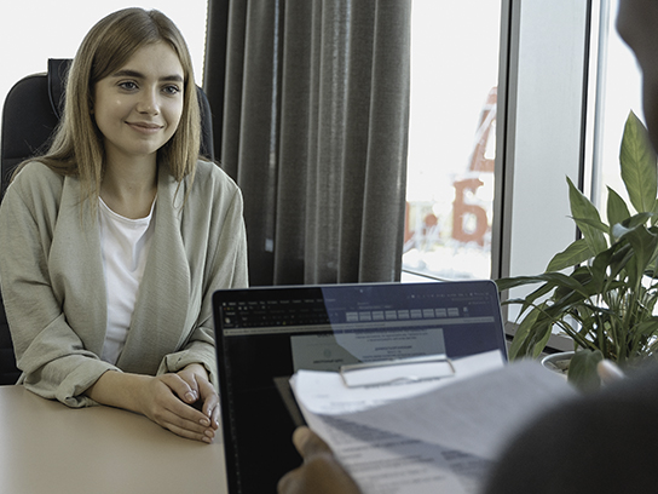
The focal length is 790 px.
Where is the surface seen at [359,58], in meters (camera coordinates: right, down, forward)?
(0.08, -0.51, 2.12)

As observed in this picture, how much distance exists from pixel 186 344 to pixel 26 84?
71 centimetres

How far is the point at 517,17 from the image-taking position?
6.19 feet

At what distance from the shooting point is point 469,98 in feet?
7.08

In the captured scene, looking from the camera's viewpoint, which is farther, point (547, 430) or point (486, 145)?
point (486, 145)

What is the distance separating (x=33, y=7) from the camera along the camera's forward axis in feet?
9.42

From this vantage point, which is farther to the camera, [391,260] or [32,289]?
[391,260]

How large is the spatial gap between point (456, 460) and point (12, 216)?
1.22 m

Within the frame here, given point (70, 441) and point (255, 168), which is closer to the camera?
point (70, 441)

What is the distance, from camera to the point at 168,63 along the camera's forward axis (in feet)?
5.36

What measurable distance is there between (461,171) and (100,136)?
1005 millimetres

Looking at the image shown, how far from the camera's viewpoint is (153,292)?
4.95 ft

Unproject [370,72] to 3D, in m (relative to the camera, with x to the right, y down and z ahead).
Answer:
(0.11, -0.47, 2.12)

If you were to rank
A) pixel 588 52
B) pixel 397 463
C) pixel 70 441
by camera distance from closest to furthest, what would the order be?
pixel 397 463, pixel 70 441, pixel 588 52

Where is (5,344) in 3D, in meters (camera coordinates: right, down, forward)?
(-0.69, 0.21, 1.65)

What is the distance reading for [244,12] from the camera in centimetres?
275

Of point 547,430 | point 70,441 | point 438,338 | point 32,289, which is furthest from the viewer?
point 32,289

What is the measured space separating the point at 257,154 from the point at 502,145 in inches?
38.8

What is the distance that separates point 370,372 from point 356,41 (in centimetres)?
159

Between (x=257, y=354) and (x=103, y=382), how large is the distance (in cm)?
50

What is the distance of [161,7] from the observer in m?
3.04

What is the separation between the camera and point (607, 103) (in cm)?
188

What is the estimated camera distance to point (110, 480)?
962 mm
